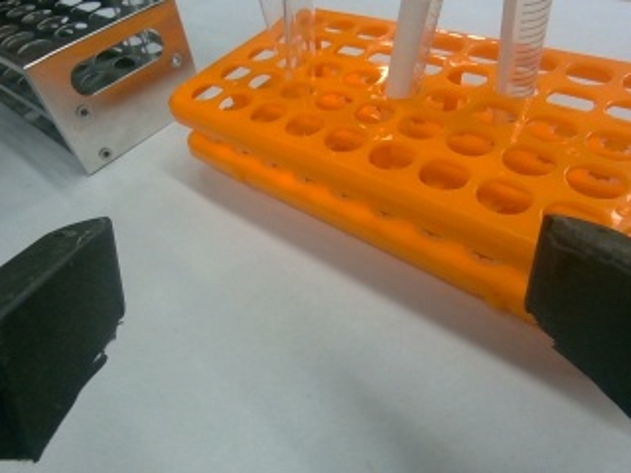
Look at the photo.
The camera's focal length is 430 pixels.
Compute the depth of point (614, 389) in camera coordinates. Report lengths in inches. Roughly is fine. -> around 3 inches
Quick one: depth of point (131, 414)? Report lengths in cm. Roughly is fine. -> around 16 centimetres
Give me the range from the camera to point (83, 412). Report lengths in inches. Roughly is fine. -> around 7 inches
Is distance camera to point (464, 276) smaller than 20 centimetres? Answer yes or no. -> yes
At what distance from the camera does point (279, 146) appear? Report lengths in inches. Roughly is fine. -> around 7 inches
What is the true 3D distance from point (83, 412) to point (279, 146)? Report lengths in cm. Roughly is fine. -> around 14 centimetres
